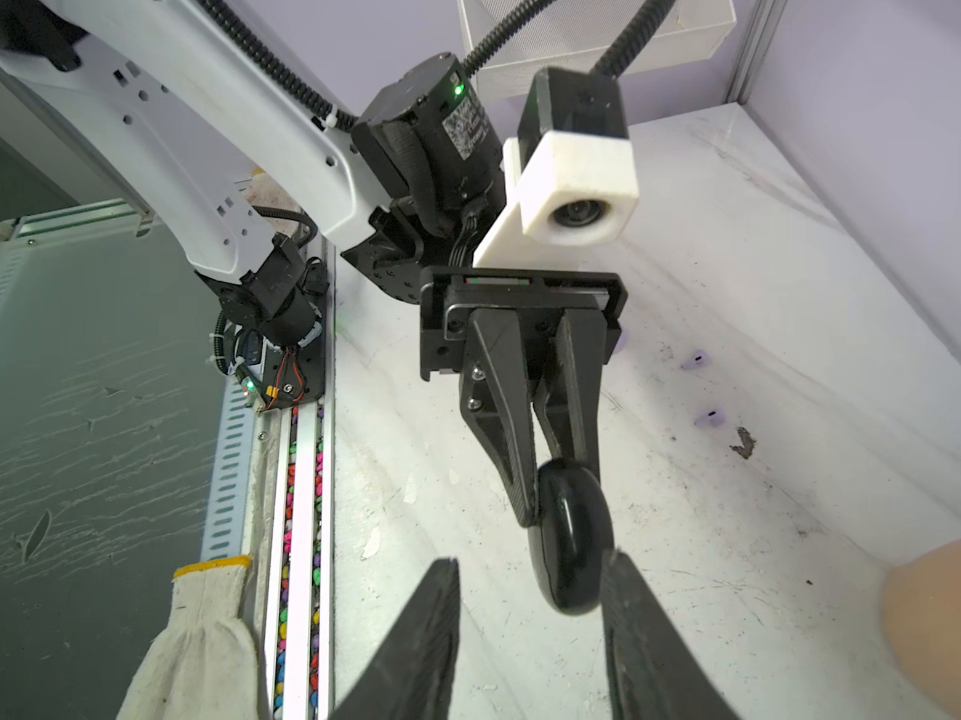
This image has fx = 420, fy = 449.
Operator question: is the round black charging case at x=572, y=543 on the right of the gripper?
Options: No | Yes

Yes

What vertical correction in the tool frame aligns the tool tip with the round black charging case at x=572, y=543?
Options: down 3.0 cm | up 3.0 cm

down 3.0 cm

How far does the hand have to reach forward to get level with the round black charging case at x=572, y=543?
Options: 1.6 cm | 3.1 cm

3.1 cm

